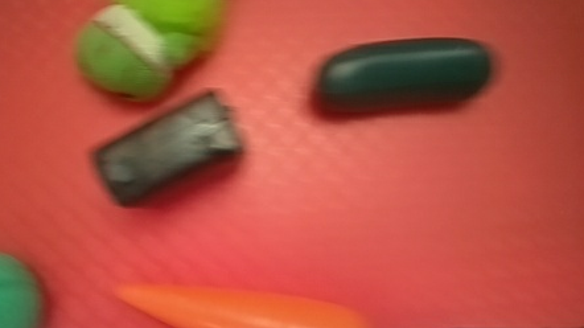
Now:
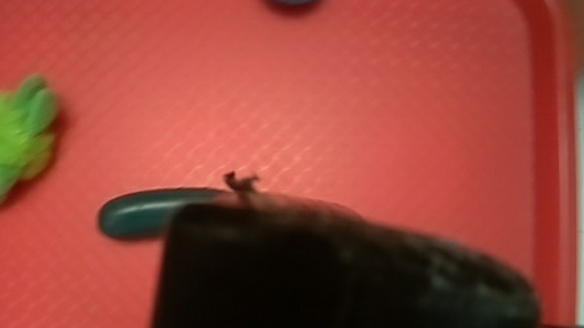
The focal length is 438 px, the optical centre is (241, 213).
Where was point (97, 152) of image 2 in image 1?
[273, 25]
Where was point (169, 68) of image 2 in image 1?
out of view
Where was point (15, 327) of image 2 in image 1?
[181, 256]
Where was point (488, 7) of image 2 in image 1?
out of view
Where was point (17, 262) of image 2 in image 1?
hidden
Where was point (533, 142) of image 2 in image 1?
out of view
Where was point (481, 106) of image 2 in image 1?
out of view
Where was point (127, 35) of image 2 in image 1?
out of view
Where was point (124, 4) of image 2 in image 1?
out of view
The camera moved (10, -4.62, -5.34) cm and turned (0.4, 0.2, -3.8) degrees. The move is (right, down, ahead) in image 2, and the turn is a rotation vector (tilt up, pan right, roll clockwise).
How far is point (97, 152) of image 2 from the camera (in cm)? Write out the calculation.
In image 1: (273, 25)
Lens distortion: small
Without the rotation = (273, 25) rotated by (-0.4, -0.2, 3.8) degrees = (284, 31)
Parallax in x = 284 - 97 = 187 px
Pixels from centre = 284 - 241 = 43 px
Depth = (focal length * move right - pixels from centre * move ahead) / parallax = (438 * 10 - 43 * (-5.34)) / 187 = (4380 - (-229.62)) / 187 = 4609.62 / 187 = 24.7 cm
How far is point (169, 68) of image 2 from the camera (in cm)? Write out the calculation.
In image 1: out of view, so can't triangulate
Depth by eye ≈ 24.5 cm
